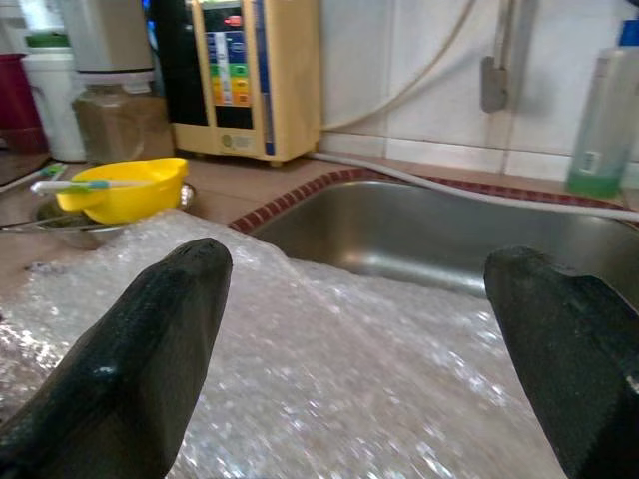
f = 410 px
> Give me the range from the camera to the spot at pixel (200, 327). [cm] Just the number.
7.9
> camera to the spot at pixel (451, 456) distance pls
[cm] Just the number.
15.5
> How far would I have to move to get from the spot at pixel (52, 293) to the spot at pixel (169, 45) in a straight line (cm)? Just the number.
45.8
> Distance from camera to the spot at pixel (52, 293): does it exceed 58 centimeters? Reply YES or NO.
NO
